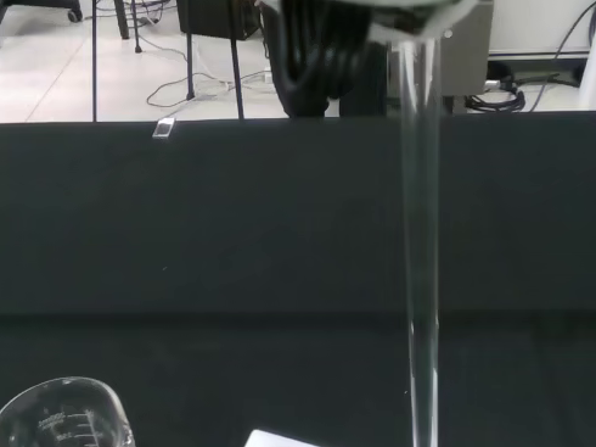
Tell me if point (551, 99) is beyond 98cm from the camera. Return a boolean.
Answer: True
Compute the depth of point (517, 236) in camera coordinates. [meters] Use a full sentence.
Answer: Point (517, 236) lies at roughly 0.655m from the camera.
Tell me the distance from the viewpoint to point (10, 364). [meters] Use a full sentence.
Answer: The estimated depth of point (10, 364) from the camera is 0.552m.
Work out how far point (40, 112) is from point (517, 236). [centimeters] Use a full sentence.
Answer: The vector from point (40, 112) to point (517, 236) has a length of 219.1cm.
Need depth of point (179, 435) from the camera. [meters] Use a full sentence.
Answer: The distance from the camera to point (179, 435) is 0.494m.
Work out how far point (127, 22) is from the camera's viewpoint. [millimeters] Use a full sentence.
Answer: The z-distance from the camera to point (127, 22) is 3098mm.
